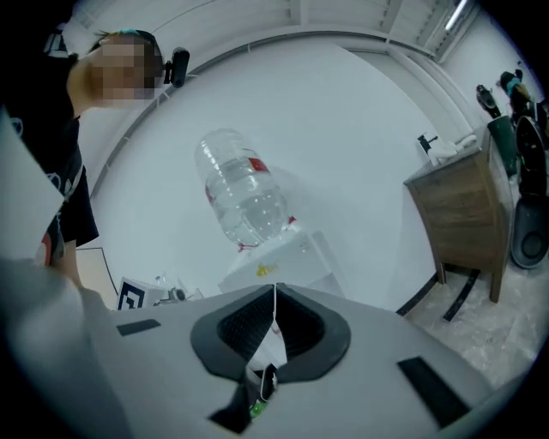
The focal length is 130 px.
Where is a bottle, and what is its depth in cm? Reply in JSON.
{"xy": [246, 200], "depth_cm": 34.7}
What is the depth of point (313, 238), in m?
0.26
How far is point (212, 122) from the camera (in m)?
0.73
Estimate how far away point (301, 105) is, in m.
0.65
